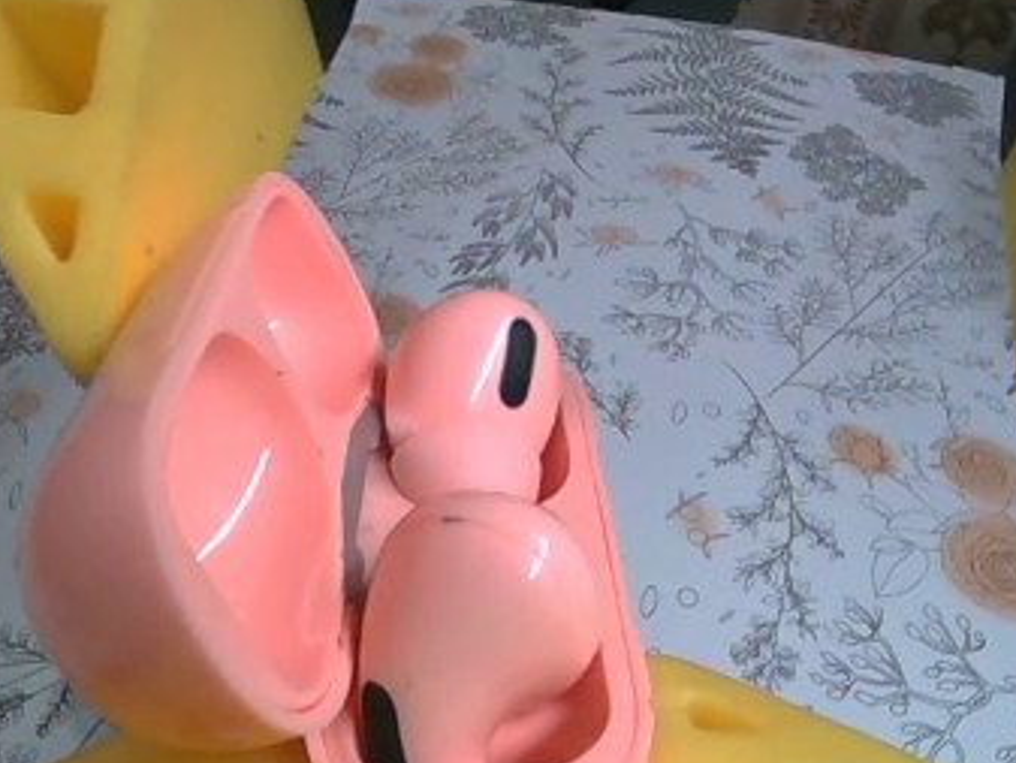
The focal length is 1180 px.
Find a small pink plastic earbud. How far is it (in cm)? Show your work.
Pixel: (483, 607)
Opposite edges: (360, 640), (598, 640)
Apparent size = 598 - 360 = 238 px
Physical size ≈ 1.4 cm
Depth = focal length × physical size / apparent size = 1180 × 1.4 / 238 = 6.9 cm
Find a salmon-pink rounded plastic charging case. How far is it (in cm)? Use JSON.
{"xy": [182, 556], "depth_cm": 5.8}
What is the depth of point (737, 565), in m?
0.335
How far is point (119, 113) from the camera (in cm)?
9.6
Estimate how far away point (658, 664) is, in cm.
8.3
